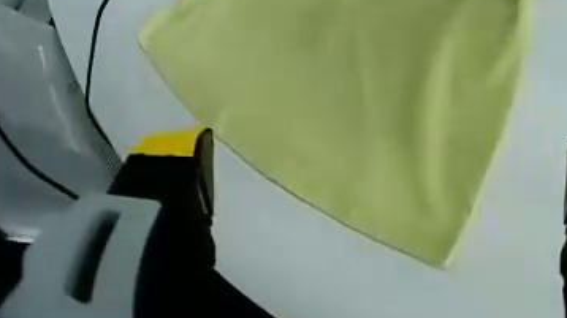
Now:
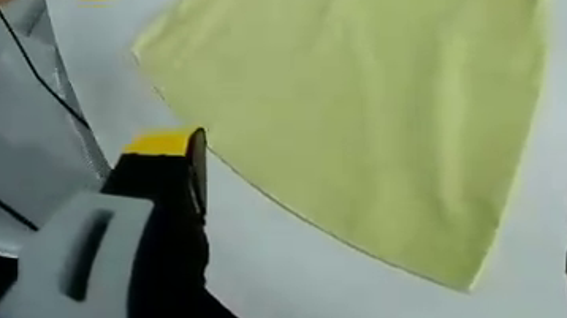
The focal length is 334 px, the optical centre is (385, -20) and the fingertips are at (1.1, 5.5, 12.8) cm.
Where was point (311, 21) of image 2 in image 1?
[311, 21]
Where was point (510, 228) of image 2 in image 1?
[482, 215]
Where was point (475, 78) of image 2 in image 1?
[459, 79]
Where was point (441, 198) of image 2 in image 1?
[423, 186]
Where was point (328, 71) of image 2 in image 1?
[326, 68]
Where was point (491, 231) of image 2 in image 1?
[465, 215]
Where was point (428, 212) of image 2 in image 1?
[411, 198]
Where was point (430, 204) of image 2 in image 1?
[412, 191]
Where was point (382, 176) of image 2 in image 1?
[371, 163]
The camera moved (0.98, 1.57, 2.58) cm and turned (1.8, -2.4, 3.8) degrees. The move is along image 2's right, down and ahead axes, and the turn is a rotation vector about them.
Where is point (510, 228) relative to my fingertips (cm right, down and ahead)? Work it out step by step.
In image 1: (482, 215)
Lens distortion: too large to triangulate
Estimated depth ≈ 13.4 cm
Right of the camera ≈ 6.7 cm
Down from the camera ≈ 13.4 cm
Offset = (right, down, depth) − fingertips = (6.7, 13.4, 13.4) − (1.1, 5.5, 12.8) = (5.6, 7.9, 0.6) cm
Between the fingers? no
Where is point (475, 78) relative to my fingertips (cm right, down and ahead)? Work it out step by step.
In image 1: (459, 79)
Lens distortion: too large to triangulate
Estimated depth ≈ 20.4 cm
Right of the camera ≈ 5.8 cm
Down from the camera ≈ 6.3 cm
Offset = (right, down, depth) − fingertips = (5.8, 6.3, 20.4) − (1.1, 5.5, 12.8) = (4.7, 0.8, 7.6) cm
Between the fingers? no
